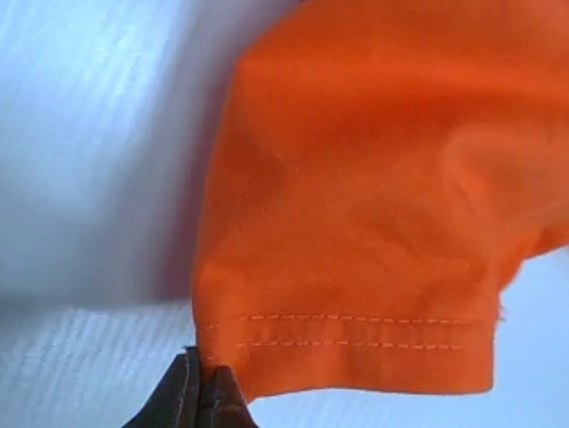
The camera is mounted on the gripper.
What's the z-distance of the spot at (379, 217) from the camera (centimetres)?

16.2 cm

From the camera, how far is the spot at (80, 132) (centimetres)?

14.7 cm

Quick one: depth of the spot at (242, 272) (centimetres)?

15.5 cm

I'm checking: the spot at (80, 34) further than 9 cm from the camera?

yes

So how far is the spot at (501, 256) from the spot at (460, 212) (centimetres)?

2.9 cm

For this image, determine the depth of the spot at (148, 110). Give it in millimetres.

155 mm

